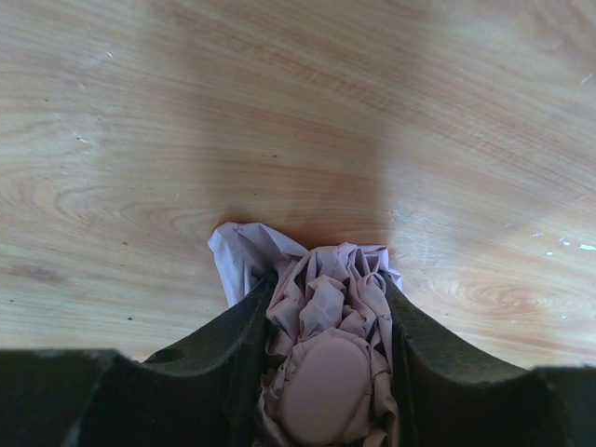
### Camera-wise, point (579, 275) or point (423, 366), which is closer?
Point (423, 366)

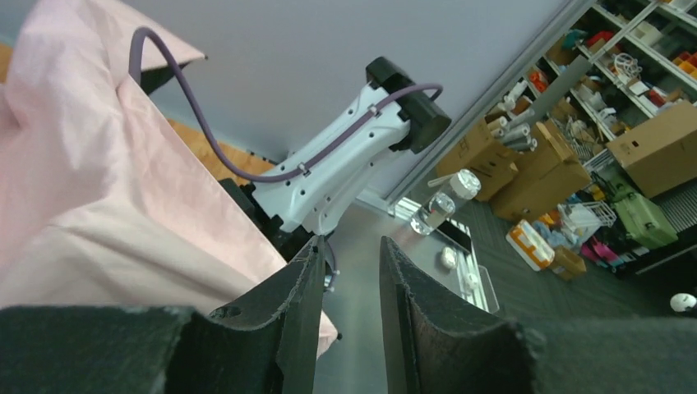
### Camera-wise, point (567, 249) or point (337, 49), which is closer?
Point (337, 49)

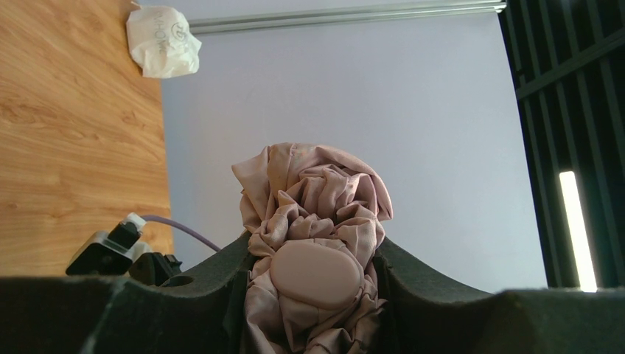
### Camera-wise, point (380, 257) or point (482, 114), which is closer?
Point (380, 257)

